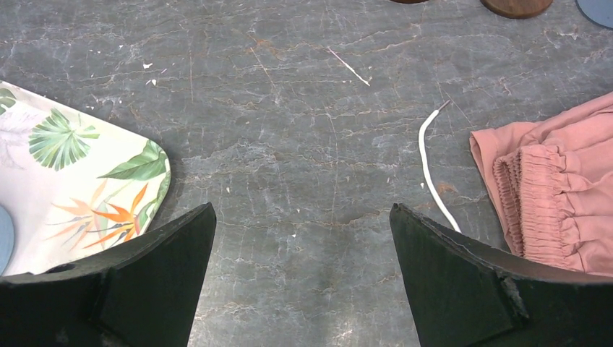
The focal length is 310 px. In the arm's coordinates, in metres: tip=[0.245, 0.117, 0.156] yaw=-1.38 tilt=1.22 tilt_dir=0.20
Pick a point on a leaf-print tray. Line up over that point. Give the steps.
Leaf-print tray: pixel (86, 171)
Where the gripper would land: (309, 245)
Offset right in the picture ≈ -0.226 m
Offset up in the picture ≈ 0.073 m
Picture right, in the arm's axes = (cos(yaw), sin(yaw)) = (cos(-1.38), sin(-1.38)) = (0.190, -0.982)
Picture up, in the arm's axes = (-sin(yaw), cos(yaw)) = (0.982, 0.190)
Move = offset right * picture right + offset up * picture up = -0.226 * (0.190, -0.982) + 0.073 * (0.982, 0.190) = (0.029, 0.236) m
New position = tip + move = (0.245, 0.117) + (0.029, 0.236) = (0.274, 0.353) m
Length of the move = sqrt(0.029^2 + 0.236^2) = 0.238 m
Lined up before the move (within 0.02 m)? 0.238 >= 0.02, so no
